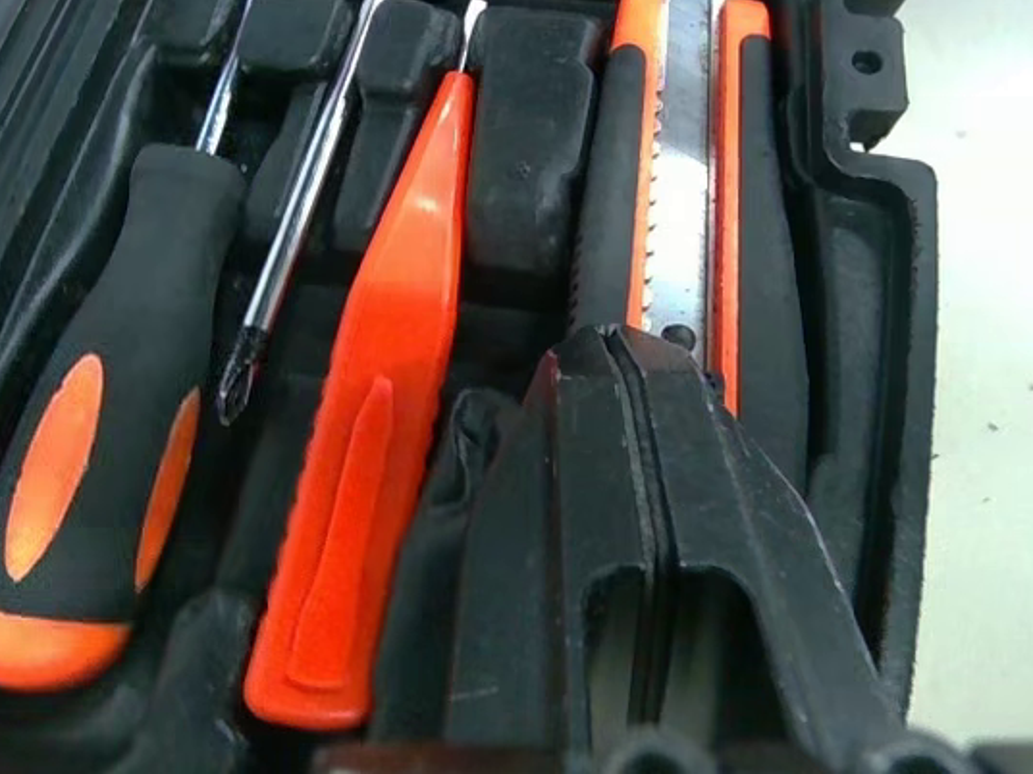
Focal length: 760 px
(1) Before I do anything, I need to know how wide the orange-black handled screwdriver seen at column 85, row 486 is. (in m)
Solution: around 0.022m
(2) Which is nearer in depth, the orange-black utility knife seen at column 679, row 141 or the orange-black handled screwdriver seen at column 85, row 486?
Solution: the orange-black handled screwdriver
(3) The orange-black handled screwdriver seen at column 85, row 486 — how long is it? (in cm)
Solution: around 10.6cm
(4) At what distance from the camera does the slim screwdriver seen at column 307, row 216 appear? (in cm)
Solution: around 12.6cm
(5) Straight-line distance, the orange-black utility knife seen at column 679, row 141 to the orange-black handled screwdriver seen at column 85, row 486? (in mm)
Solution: around 104mm
